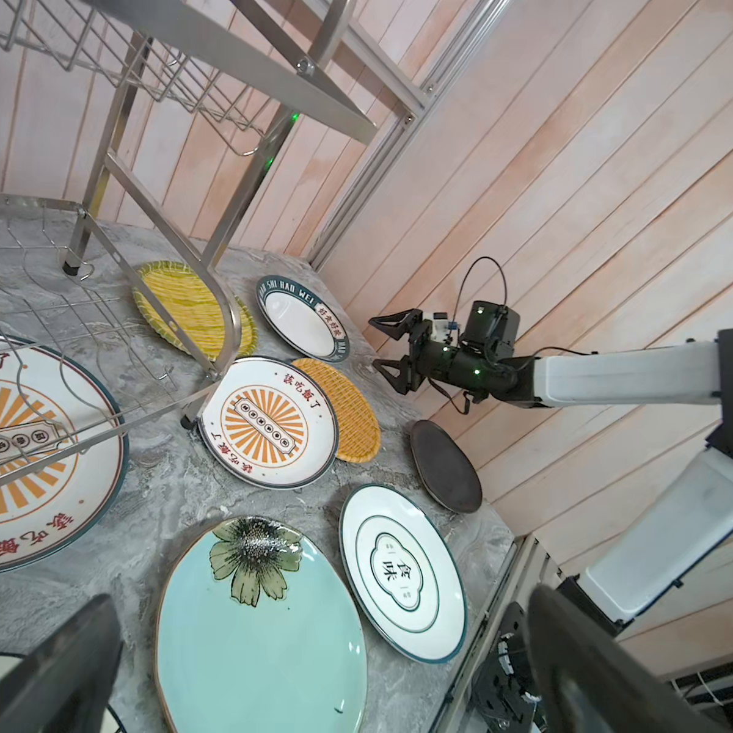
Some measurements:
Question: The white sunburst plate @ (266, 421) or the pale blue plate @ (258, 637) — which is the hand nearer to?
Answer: the pale blue plate

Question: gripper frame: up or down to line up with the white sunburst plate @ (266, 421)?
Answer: down

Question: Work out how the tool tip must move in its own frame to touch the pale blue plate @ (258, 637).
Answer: 0.055 m to the left, then 0.256 m down, then 0.156 m forward

